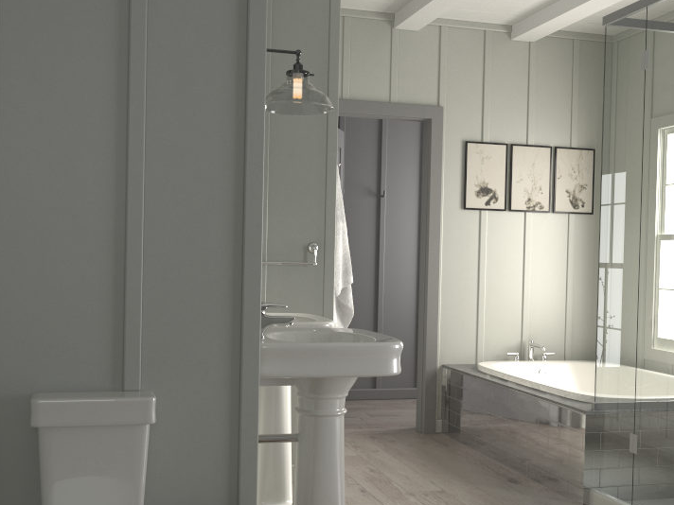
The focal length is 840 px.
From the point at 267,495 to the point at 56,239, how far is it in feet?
5.91

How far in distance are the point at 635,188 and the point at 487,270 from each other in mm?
2005

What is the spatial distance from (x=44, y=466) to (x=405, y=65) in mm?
4035

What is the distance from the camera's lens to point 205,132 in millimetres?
2423

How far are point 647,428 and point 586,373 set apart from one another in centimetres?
201

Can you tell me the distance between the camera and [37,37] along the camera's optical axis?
2289mm

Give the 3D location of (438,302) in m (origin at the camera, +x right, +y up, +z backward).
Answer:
(0.68, -0.34, -5.64)

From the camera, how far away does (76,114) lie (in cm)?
232

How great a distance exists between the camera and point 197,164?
95.1 inches

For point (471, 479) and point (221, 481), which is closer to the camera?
point (221, 481)

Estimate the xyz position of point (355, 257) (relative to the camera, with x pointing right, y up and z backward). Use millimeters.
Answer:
(149, -44, -6861)

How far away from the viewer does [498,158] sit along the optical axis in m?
5.76

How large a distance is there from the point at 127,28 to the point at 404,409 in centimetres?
468

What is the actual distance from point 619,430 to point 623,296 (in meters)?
0.62

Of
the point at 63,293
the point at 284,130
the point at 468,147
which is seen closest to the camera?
the point at 63,293

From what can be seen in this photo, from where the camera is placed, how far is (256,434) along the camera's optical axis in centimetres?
246

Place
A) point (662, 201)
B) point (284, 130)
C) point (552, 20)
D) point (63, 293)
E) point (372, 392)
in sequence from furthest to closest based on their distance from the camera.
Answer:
point (372, 392) > point (552, 20) > point (284, 130) > point (662, 201) > point (63, 293)

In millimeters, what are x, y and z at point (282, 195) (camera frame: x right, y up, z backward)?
(-280, 293, -4297)

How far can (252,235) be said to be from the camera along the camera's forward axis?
96.5 inches

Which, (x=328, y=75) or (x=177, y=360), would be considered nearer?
(x=177, y=360)

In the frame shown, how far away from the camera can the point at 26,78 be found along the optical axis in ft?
7.48

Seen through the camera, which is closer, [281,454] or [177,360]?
[177,360]

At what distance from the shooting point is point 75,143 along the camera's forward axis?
232cm
